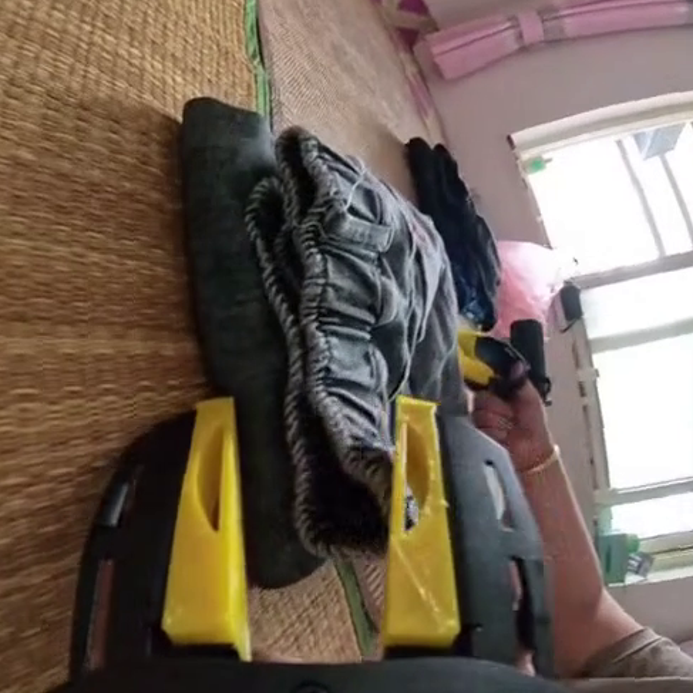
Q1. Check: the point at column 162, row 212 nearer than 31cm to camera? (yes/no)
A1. Yes.

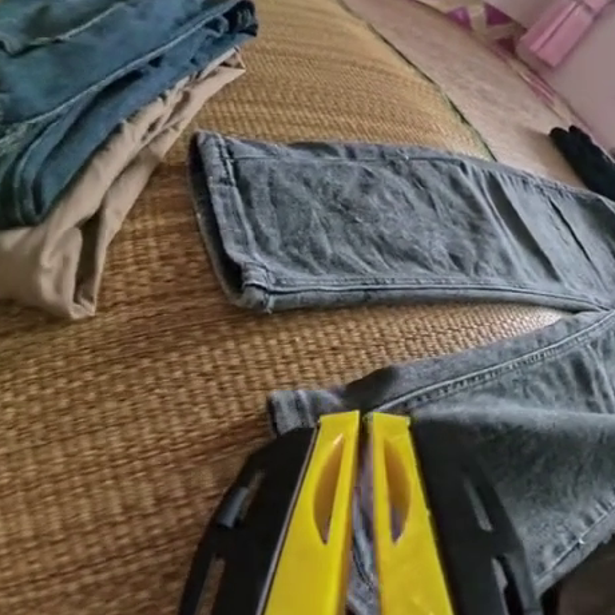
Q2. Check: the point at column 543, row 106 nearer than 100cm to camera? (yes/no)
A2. No.

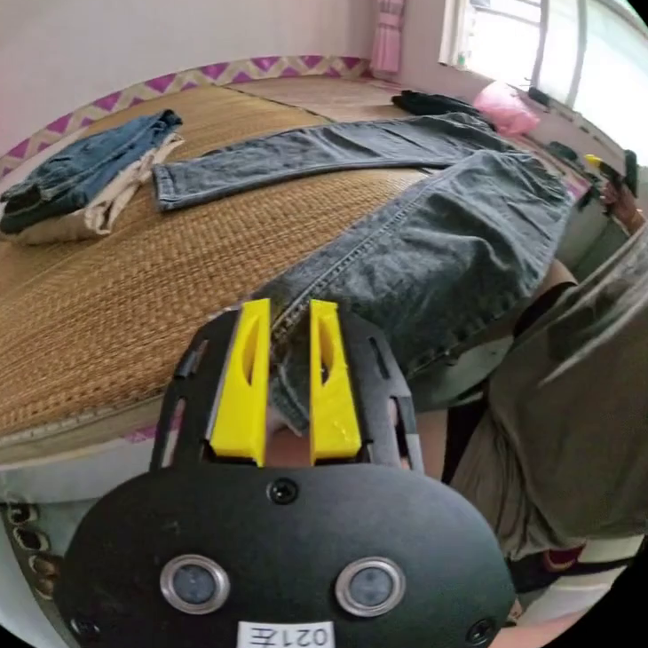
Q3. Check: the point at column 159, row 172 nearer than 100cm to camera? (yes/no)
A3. Yes.

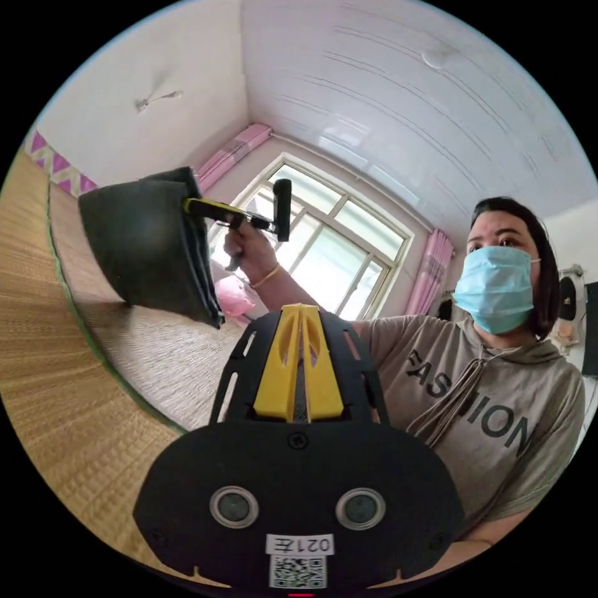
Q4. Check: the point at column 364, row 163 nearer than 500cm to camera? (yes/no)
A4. Yes.

